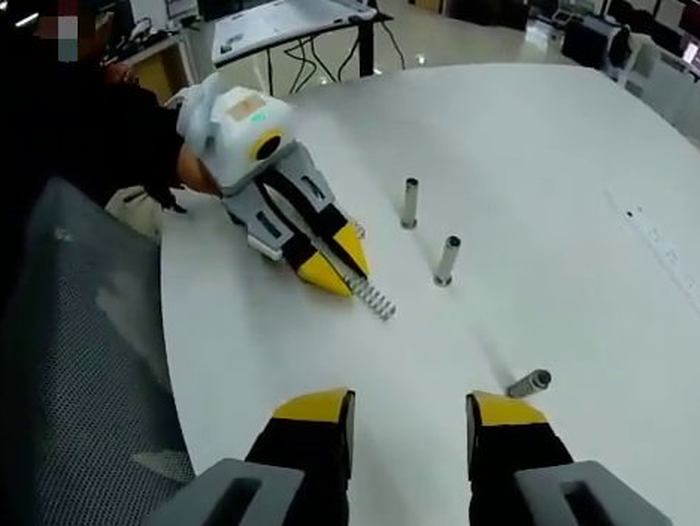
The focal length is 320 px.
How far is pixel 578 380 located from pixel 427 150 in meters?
0.331

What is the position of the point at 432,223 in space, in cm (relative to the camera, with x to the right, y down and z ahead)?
(8.6, -4.2, 32.2)

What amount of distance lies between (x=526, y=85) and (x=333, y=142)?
1.500 feet

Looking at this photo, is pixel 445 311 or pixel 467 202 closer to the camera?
pixel 445 311

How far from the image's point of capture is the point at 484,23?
3.502 metres

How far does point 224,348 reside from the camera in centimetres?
26.4

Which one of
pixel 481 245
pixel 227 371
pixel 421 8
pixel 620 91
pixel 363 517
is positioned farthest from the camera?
pixel 421 8

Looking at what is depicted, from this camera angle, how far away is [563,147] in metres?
0.393

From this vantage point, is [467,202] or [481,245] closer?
[481,245]

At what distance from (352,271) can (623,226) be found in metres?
0.355

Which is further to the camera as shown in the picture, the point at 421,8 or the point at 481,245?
the point at 421,8

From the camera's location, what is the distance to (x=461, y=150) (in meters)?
0.392

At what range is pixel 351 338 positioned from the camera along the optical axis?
0.261 meters

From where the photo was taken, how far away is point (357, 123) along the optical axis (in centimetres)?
44.4

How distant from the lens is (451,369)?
0.774 feet

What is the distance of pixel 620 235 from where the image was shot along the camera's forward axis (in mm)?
290

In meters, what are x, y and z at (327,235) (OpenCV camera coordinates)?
(-0.019, -0.023, 0.266)

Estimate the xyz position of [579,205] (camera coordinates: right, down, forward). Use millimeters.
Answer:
(290, -74, 321)

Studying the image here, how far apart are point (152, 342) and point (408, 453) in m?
0.274

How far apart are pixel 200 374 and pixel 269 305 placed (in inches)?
3.67

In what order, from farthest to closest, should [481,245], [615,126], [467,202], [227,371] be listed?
[615,126] > [467,202] > [481,245] > [227,371]

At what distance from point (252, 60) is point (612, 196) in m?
3.351

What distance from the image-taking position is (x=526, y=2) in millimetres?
3250
